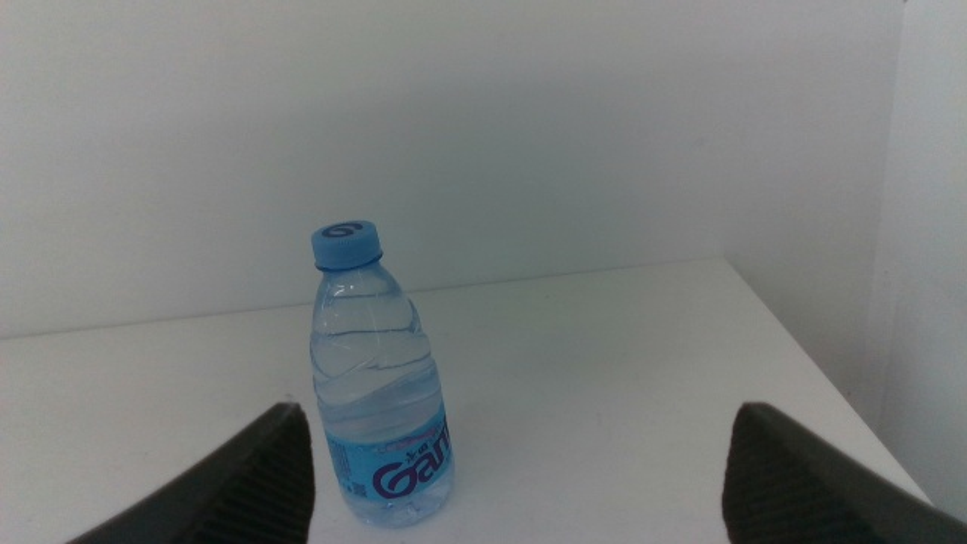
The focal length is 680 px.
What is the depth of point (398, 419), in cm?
34.7
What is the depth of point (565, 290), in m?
0.634
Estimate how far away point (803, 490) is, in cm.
9.4
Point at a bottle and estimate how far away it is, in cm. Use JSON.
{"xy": [373, 367], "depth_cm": 34.2}
